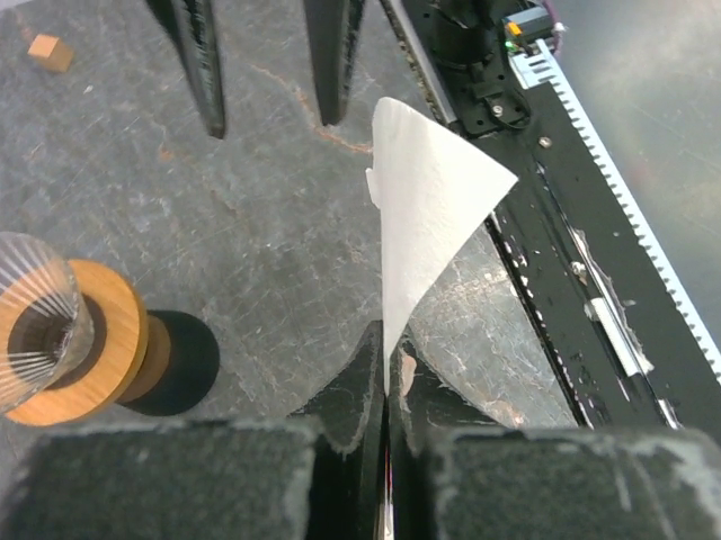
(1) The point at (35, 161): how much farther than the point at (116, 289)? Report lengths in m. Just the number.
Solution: 0.211
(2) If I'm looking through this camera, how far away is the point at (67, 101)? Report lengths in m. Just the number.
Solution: 0.538
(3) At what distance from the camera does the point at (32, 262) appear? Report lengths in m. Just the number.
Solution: 0.280
